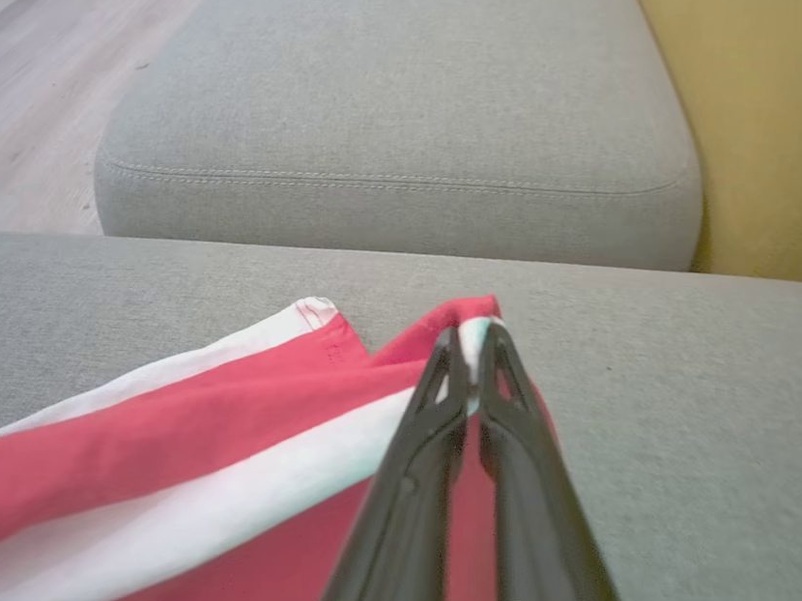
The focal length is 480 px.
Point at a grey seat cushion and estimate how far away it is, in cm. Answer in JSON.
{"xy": [404, 99], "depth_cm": 40.6}
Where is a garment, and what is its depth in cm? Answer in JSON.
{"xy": [163, 495], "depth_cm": 17.5}
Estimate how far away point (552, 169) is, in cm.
38.7
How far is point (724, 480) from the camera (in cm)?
20.7
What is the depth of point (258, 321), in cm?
25.1
